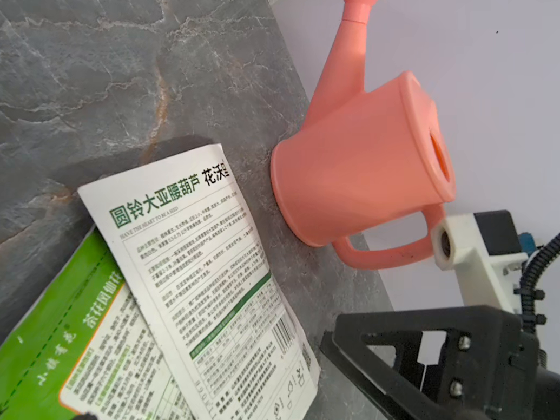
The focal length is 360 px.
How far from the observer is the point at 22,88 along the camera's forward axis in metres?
0.159

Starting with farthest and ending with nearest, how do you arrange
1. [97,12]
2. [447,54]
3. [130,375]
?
[447,54] → [97,12] → [130,375]

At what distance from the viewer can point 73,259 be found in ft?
0.479

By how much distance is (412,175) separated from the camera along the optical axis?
24.9 centimetres

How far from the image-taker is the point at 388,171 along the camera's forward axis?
253 millimetres

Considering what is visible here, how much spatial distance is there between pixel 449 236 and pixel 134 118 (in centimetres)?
20.0

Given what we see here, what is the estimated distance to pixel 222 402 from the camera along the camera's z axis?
18.1cm

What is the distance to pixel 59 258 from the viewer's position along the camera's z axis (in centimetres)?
14.8

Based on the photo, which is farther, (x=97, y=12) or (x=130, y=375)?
(x=97, y=12)

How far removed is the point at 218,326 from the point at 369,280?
0.245 m

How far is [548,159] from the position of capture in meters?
0.388

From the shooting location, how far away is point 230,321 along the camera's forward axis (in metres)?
0.201

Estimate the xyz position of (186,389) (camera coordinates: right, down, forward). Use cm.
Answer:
(-4.4, 8.0, 16.8)

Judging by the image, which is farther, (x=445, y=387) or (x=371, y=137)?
(x=371, y=137)

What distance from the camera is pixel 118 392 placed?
0.143 m

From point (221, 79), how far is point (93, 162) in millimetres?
141

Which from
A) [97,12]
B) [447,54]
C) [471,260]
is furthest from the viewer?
[447,54]

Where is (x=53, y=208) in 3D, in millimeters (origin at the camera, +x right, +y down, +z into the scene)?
(-97, -1, 153)

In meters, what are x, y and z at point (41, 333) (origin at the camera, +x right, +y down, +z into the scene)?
(-0.087, 0.042, 0.128)

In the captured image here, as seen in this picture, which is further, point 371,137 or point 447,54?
point 447,54

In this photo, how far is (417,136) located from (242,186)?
0.122 metres

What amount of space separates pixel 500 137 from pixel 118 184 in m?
0.393

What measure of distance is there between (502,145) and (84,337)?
16.76 inches
